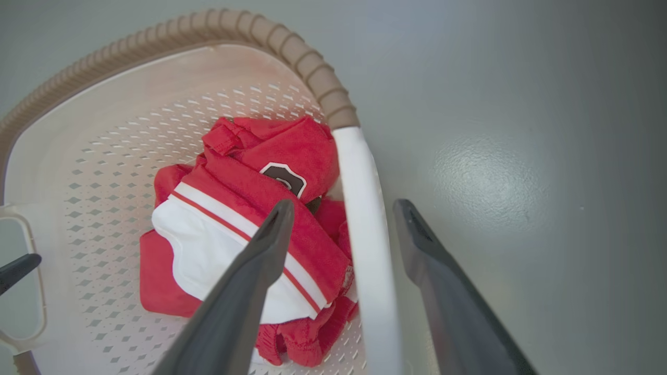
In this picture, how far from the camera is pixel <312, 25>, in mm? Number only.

246

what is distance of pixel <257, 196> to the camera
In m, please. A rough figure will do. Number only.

0.18

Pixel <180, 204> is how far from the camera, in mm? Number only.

194

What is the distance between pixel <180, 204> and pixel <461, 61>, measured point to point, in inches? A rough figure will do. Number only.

10

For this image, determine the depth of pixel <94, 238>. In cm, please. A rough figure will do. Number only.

23

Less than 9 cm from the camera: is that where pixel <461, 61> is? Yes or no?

No.

